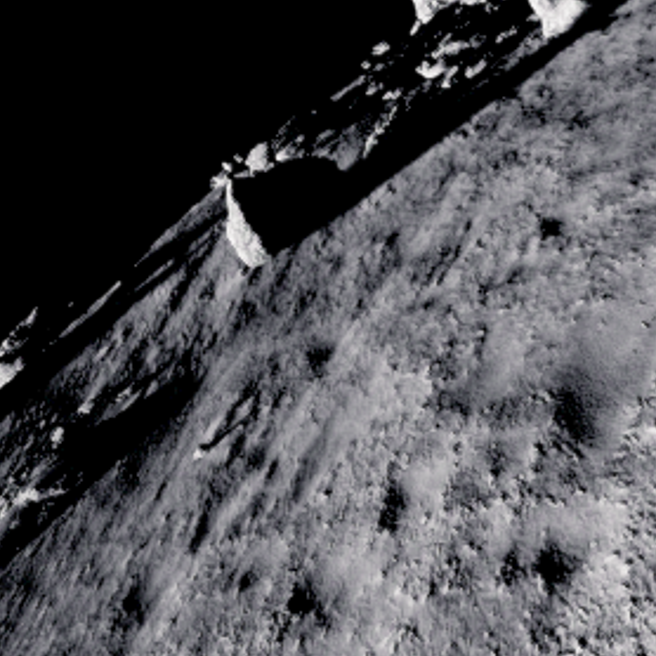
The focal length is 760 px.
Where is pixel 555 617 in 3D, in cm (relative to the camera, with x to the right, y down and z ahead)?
(128, 158, 429)

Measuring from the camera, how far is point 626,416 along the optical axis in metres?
5.12

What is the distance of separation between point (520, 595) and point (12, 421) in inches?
762

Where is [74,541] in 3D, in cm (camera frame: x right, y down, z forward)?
(-396, 332, 1350)

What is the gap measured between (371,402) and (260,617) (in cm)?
270

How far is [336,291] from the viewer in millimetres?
13863

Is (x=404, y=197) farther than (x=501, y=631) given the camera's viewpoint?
Yes

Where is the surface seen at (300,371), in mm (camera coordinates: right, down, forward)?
(-351, 610, 12105)

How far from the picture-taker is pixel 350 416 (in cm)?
920

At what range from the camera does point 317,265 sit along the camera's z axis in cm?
1597

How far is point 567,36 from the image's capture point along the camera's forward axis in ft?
56.2

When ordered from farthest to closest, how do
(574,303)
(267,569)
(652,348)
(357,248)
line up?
(357,248) → (267,569) → (574,303) → (652,348)

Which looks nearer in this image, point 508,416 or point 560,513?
point 560,513

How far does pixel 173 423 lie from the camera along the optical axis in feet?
47.7

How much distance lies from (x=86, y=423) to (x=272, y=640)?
12052 millimetres

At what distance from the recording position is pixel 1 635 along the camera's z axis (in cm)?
1261

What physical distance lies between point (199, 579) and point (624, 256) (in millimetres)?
5792

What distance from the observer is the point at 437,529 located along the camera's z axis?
5.95 meters

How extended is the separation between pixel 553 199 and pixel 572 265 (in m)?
2.21

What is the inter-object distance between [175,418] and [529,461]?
9952 mm

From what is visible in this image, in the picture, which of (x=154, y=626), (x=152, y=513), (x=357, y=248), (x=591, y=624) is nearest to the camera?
(x=591, y=624)

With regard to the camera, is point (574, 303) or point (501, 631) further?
point (574, 303)

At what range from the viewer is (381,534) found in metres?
6.59
